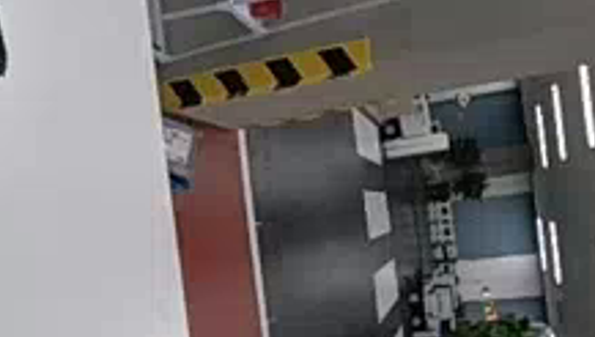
Question: need distance the surface at <344, 80> to the surface at <382, 47>
Answer: My estimate is 0.8 feet.

Question: What depth does the camera see the surface at <31, 321> at?
Answer: I'd estimate 1.0 feet.

Question: If I'm looking through this camera, how far away is the surface at <344, 80>?
Answer: Approximately 7.4 feet.

Question: Tell me how far into the scene the surface at <382, 47> sits, measured from the camera.
Answer: Roughly 6.7 feet.

